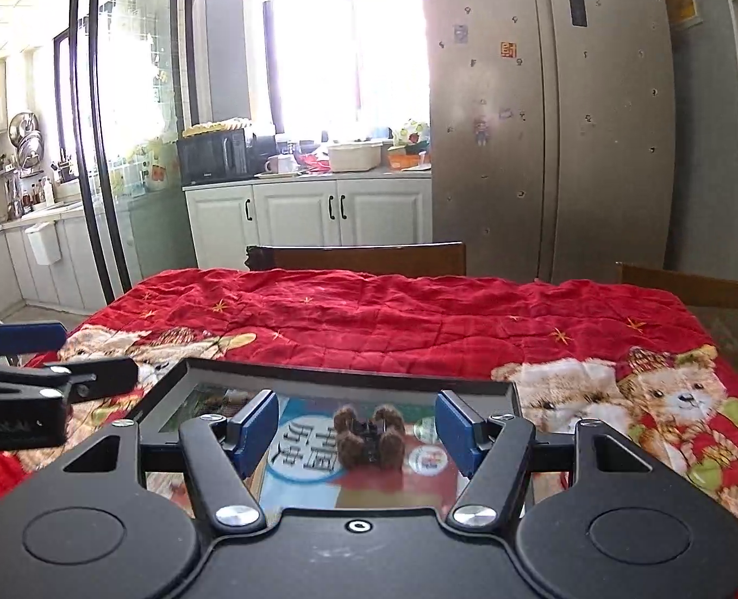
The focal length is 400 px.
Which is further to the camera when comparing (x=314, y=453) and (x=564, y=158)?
(x=564, y=158)

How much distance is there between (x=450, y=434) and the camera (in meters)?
0.112

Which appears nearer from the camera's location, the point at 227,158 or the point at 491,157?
the point at 491,157

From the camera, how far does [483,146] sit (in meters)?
1.272

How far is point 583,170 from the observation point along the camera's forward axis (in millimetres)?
1205

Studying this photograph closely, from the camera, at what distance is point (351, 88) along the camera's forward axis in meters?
2.069

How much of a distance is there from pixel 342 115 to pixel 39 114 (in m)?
3.123

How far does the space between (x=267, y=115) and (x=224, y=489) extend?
2500 millimetres

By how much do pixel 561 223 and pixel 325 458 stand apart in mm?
1285

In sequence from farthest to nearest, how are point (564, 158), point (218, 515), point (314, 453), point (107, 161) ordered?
point (107, 161)
point (564, 158)
point (314, 453)
point (218, 515)

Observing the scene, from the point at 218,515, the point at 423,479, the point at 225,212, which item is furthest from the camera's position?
the point at 225,212

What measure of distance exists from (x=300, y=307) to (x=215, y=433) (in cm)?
47.4

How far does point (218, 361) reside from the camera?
38.2 centimetres

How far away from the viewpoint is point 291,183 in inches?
73.96

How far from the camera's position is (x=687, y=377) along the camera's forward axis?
34.0 centimetres

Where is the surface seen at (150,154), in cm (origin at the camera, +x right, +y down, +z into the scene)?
(-122.9, -82.2, 194.3)

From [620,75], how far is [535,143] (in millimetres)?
426

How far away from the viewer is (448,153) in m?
1.313

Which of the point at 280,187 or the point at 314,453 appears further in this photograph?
the point at 280,187

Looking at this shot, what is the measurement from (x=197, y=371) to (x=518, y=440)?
373 millimetres

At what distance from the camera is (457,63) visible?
1.170 metres

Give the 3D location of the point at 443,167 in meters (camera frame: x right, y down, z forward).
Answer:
(0.259, -0.458, 1.340)

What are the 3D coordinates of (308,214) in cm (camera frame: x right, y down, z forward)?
(-29.0, -41.1, 192.0)
